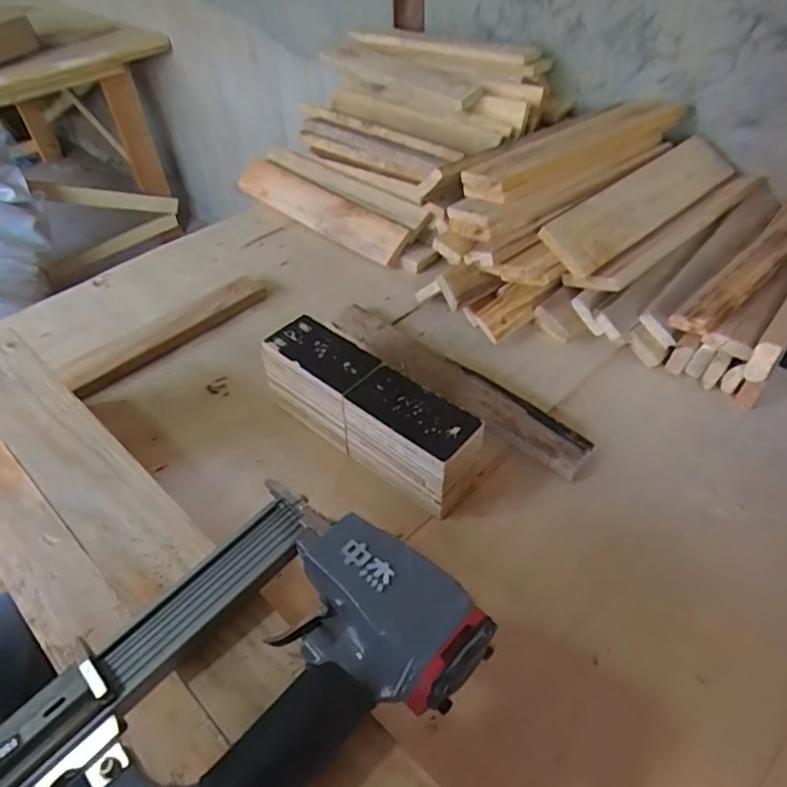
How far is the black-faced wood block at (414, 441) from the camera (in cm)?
53.2
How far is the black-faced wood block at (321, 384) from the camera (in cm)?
58.2
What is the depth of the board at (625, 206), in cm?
73.5
